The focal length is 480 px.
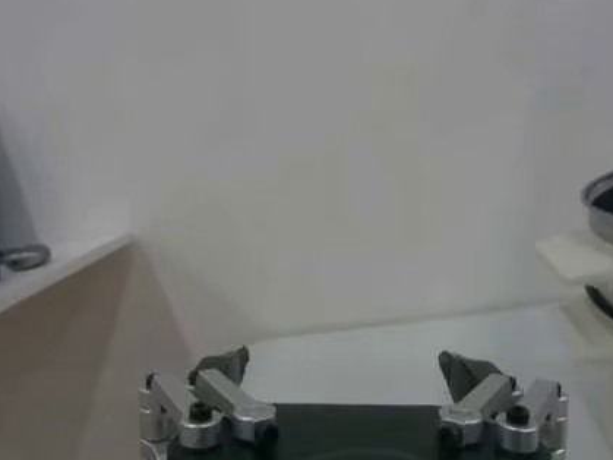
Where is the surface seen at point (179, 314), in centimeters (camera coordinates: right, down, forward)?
(-21.4, 14.2, 81.8)

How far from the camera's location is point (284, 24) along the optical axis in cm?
67.4

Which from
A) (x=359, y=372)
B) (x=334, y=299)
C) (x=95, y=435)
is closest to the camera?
(x=359, y=372)

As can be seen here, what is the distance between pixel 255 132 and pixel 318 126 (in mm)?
95

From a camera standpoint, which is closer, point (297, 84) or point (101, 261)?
point (297, 84)

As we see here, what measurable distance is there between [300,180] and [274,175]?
1.62 inches

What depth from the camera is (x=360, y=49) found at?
2.169ft

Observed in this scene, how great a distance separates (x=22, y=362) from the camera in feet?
3.000

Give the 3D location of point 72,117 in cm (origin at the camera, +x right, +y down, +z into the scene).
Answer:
(-36.7, -17.5, 77.3)

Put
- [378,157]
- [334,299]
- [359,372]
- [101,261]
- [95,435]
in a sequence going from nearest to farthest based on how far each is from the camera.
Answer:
[359,372]
[378,157]
[334,299]
[101,261]
[95,435]

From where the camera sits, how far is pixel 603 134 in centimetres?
62.3

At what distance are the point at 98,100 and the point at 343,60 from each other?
1.254 ft

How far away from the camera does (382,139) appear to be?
68.2 centimetres

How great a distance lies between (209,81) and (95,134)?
8.22 inches

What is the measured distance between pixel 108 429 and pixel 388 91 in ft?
2.584

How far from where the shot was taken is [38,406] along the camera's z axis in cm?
93.3

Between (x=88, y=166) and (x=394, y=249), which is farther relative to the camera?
(x=88, y=166)

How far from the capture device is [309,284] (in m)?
0.755

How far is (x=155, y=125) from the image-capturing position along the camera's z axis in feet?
2.450

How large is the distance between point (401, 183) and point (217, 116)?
0.290 m

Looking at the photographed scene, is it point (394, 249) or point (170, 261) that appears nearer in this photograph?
point (394, 249)

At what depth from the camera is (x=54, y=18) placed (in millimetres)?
742

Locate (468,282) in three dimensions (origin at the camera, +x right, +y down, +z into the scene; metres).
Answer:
(0.242, 0.077, 0.703)
